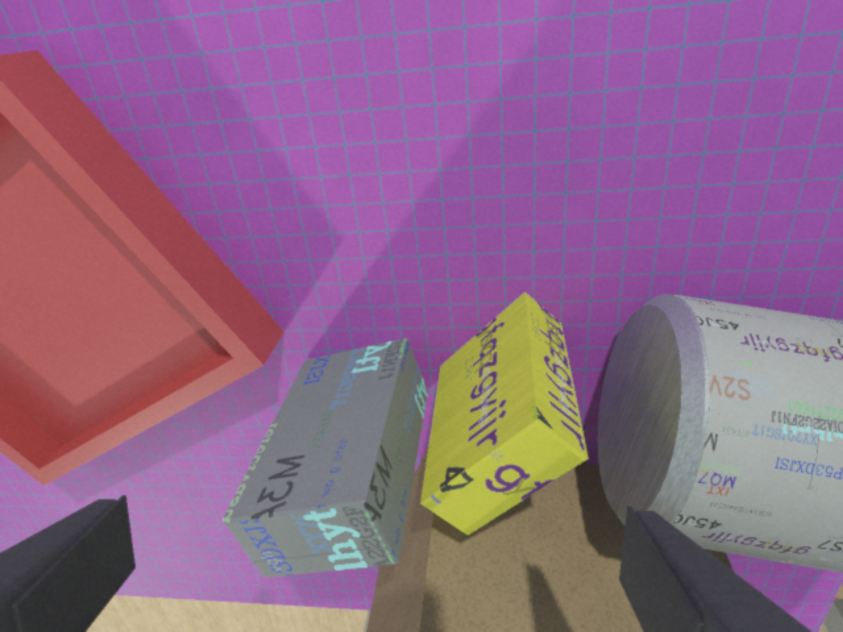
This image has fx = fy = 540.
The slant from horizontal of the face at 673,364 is 90°.
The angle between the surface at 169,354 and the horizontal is 0°.
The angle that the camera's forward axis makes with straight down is 31°.
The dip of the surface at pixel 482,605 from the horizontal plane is 90°.
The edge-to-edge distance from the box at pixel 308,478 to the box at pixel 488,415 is 0.9 centimeters.
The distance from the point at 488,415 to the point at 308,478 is 5.5 centimeters.
